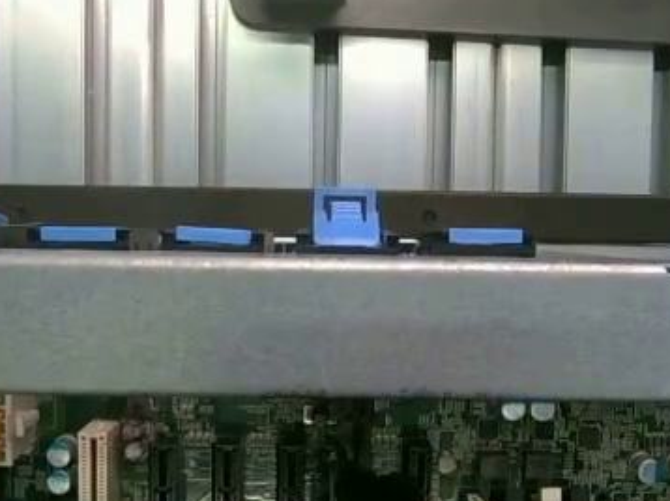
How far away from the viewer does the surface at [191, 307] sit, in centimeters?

around 8.8 cm

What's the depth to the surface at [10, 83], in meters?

around 0.253 m

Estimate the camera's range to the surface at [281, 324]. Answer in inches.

around 3.5 in

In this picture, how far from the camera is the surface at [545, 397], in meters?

around 0.090 m

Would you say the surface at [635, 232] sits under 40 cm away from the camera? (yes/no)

yes

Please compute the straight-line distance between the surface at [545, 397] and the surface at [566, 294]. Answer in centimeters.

around 1.3 cm

